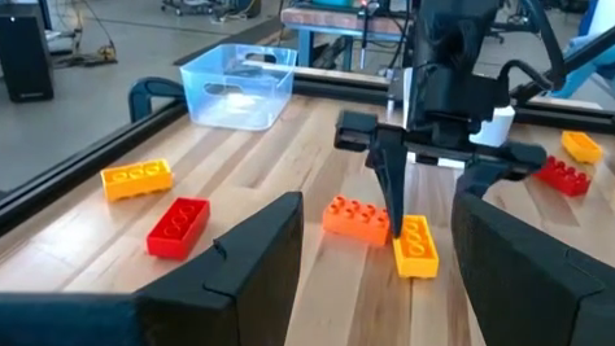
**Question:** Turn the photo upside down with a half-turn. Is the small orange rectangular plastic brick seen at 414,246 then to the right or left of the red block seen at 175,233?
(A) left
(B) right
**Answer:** A

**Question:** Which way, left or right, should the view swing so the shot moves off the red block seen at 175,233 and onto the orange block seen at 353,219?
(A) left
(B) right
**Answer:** B

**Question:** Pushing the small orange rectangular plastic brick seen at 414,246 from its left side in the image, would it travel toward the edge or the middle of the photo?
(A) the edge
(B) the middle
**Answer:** A

